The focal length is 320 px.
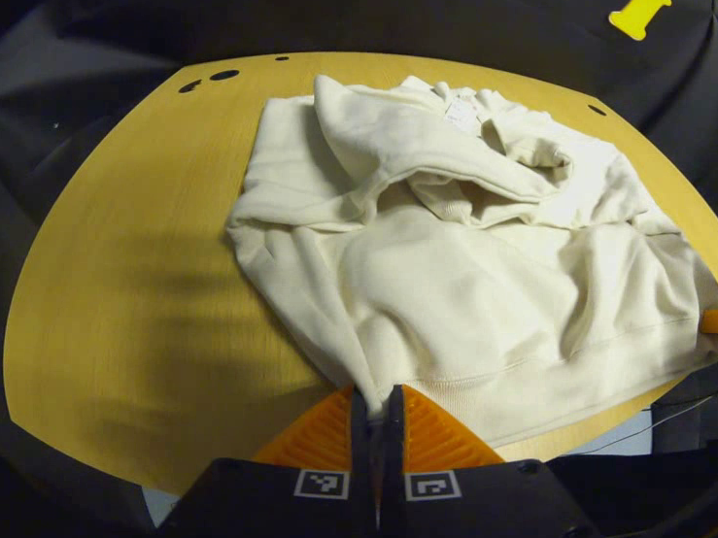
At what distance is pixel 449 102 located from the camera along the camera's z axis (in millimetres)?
364

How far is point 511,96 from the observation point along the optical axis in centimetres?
44.0

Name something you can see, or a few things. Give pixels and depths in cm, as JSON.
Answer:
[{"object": "cream garment", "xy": [479, 278], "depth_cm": 19.3}, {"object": "wooden table", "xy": [120, 286], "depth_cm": 19.7}]

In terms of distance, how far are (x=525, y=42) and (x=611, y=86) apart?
355mm

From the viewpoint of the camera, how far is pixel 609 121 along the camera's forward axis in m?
0.46

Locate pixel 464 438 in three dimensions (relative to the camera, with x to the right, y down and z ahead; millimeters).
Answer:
(36, 68, 90)

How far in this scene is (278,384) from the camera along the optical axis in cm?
16.6

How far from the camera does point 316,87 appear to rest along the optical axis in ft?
0.87

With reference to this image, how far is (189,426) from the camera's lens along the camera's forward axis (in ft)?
0.48

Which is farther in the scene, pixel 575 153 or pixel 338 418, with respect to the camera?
pixel 575 153

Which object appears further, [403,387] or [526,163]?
[526,163]

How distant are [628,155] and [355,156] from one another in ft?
1.77

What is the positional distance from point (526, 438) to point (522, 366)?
0.06 m

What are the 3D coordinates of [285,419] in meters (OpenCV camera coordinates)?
(-0.042, 0.095, 0.152)

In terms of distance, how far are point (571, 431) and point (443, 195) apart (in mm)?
215

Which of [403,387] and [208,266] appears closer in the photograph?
[403,387]

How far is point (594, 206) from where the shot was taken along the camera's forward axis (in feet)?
0.82

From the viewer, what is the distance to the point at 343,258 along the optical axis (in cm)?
20.8
